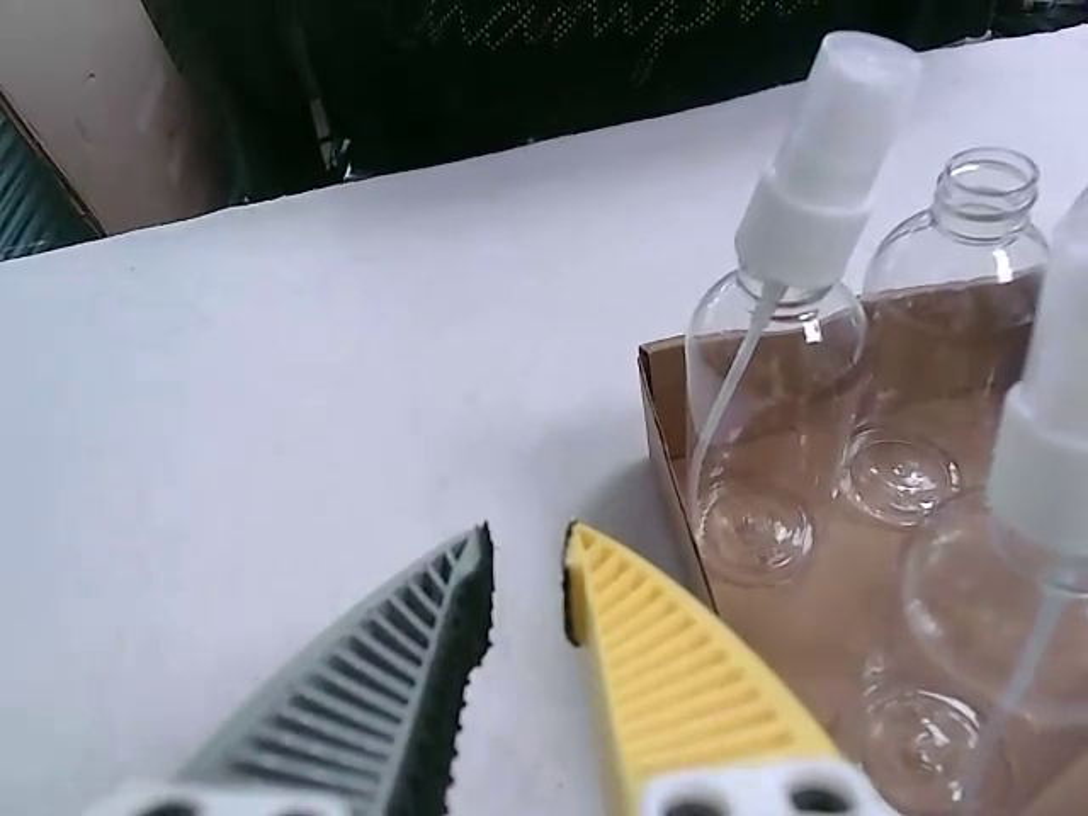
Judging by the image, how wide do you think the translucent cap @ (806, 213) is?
Approx. 0.7in
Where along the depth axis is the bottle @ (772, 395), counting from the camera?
Approx. 6.5in
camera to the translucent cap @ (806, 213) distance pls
Approx. 5.5in
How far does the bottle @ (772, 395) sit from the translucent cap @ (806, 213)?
Approx. 1.6in
